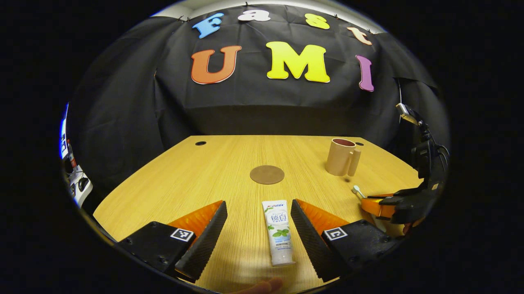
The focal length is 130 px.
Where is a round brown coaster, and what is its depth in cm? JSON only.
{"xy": [266, 174], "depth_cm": 32.6}
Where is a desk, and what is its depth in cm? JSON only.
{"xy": [196, 175], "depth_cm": 31.3}
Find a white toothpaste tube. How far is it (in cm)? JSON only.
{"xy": [278, 232], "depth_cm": 15.3}
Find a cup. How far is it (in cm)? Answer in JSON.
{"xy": [342, 157], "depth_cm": 28.1}
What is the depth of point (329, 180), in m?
0.29
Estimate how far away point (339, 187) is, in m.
0.26
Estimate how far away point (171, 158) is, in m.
0.41
